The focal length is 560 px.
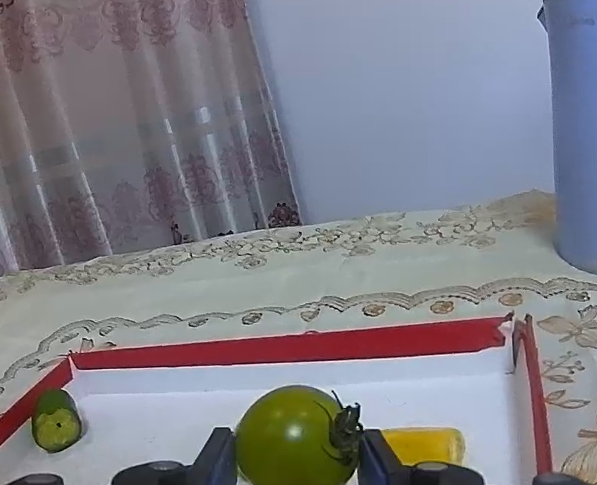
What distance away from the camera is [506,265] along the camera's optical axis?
459 millimetres

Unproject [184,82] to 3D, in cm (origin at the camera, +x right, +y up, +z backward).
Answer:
(-27.5, 39.2, -132.0)

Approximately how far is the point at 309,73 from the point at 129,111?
1.455ft

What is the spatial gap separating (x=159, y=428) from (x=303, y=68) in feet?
3.797

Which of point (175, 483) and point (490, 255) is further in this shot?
point (490, 255)

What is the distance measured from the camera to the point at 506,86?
41.78 inches

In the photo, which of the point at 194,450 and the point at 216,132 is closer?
the point at 194,450

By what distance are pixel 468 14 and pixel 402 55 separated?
7.22 inches

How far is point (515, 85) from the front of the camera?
1.048 metres

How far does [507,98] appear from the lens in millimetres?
1070

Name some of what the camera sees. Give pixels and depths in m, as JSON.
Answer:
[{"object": "dark stem", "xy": [347, 429], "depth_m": 0.129}]

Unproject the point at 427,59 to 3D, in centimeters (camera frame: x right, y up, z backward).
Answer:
(27.2, 39.6, -114.5)

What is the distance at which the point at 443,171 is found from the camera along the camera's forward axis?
1.223 metres

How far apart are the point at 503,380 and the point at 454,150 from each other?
3.142 feet

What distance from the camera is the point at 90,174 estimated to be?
1118 mm

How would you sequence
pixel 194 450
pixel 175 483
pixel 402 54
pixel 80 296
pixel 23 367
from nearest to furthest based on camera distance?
pixel 175 483
pixel 194 450
pixel 23 367
pixel 80 296
pixel 402 54

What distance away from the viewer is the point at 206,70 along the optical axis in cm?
135.3

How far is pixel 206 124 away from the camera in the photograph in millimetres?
1364
